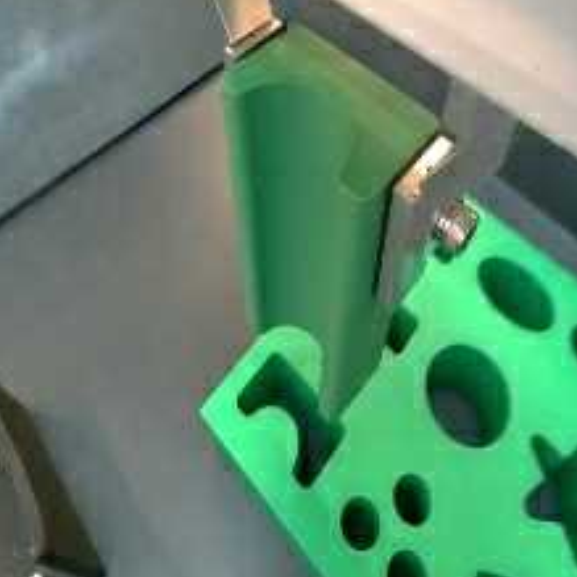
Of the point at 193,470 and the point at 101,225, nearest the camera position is the point at 193,470.
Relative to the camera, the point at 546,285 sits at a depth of 0.283 m.
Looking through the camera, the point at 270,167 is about 0.142 m away.
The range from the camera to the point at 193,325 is 0.338 m.
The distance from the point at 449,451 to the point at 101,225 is 0.330 m.
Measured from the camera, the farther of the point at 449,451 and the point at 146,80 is the point at 146,80.
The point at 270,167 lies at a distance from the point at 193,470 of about 0.203 m.
